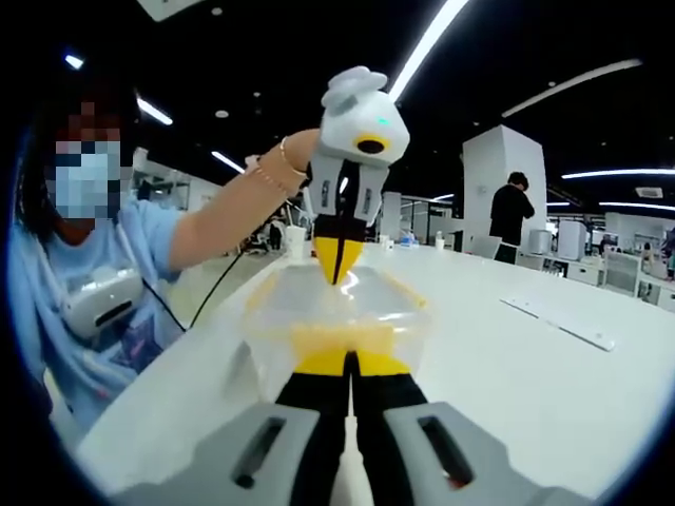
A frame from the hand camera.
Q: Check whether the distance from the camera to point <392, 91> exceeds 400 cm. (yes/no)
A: no
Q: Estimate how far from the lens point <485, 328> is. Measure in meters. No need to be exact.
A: 0.28 m
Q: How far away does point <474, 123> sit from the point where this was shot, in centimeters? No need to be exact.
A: 263 cm
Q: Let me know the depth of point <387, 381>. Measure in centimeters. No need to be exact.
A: 7 cm
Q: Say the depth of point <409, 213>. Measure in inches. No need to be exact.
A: 203 in
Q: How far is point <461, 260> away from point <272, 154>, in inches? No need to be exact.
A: 42 in
